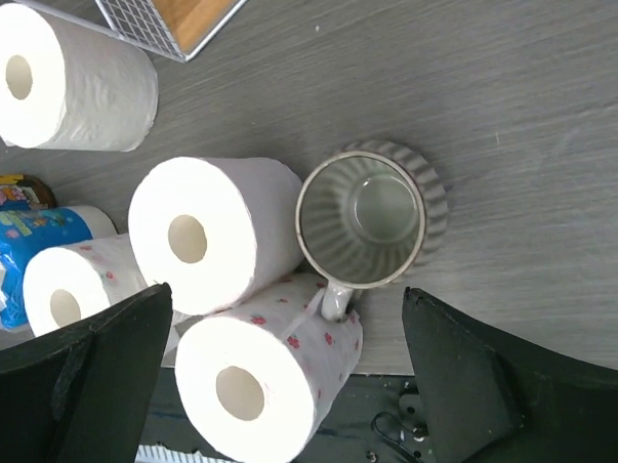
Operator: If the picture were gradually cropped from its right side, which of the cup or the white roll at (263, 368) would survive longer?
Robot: the white roll
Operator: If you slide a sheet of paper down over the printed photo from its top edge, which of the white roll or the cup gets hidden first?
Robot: the cup
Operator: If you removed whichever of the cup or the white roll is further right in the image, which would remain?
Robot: the white roll
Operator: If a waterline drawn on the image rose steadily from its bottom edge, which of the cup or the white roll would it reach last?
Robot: the cup
